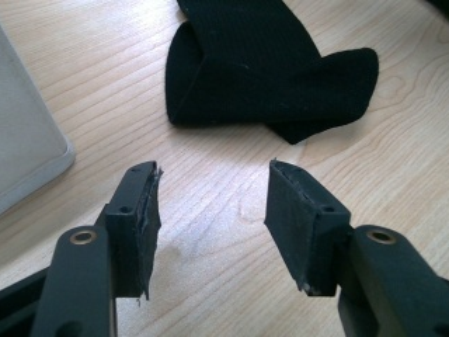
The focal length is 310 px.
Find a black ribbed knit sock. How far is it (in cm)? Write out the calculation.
Location: (249, 73)
Endpoints: (168, 53), (373, 85)
Size in the image = sqrt((373 - 168)^2 + (85 - 53)^2) = 207 px
Physical size ≈ 12.2 cm
Distance from the camera = focal length * physical size / size in the image = 310 * 12.2 / 207 = 18.3 cm
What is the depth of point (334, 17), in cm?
21.9
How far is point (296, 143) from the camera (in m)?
0.162
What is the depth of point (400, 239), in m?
0.066
